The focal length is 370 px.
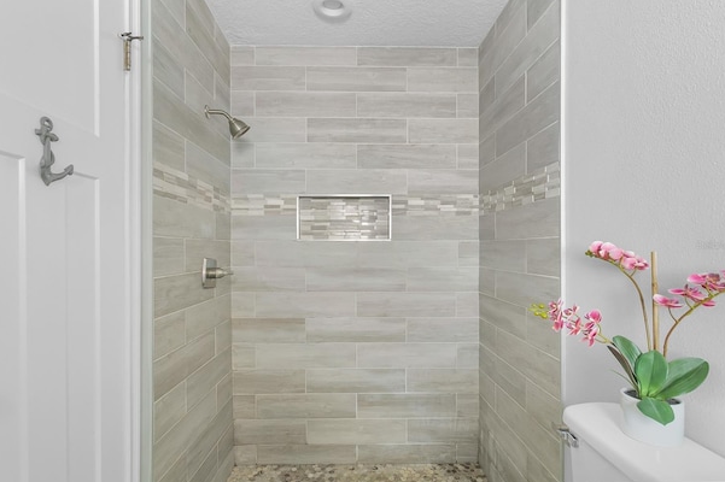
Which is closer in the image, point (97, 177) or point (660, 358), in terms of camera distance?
point (660, 358)

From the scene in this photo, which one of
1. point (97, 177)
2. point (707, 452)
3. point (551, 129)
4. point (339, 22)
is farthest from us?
point (339, 22)

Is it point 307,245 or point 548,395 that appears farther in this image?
point 307,245

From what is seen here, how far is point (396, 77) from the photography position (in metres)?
2.08

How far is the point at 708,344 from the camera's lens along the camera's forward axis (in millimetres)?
799

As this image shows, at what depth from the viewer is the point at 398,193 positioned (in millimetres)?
2092

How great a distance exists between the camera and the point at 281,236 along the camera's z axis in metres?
2.07

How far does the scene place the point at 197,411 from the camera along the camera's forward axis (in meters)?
1.57

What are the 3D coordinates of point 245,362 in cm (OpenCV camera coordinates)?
(-65, 67, 205)

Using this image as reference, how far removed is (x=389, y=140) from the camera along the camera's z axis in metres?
2.09

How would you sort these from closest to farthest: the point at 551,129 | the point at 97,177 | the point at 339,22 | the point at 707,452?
the point at 707,452, the point at 97,177, the point at 551,129, the point at 339,22

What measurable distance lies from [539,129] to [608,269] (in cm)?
62

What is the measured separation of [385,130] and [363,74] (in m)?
0.34

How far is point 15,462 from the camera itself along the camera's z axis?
78cm

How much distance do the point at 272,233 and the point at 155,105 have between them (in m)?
0.93

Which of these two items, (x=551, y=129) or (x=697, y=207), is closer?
(x=697, y=207)

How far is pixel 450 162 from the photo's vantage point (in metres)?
2.11

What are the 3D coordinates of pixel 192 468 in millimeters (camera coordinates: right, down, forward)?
(-708, 944, 1523)

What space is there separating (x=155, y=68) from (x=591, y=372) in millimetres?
1724

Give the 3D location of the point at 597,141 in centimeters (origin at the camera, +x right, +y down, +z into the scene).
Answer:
(71, -30, 114)

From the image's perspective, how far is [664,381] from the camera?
0.77 m

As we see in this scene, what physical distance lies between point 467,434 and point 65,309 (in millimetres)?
1992

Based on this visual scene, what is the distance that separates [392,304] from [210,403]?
1.03 metres
